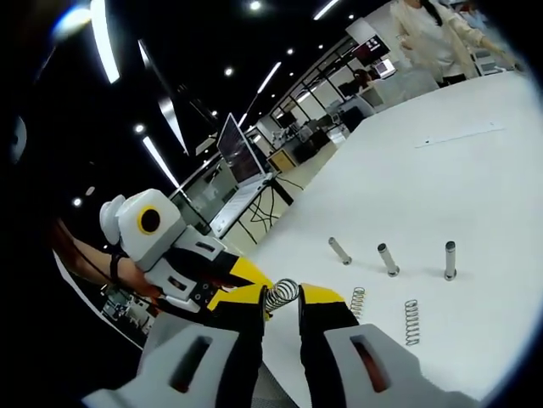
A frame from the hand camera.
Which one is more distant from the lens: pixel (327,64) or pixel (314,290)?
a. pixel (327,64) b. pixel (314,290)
a
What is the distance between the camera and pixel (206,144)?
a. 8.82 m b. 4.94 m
b
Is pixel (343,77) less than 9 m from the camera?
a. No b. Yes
b
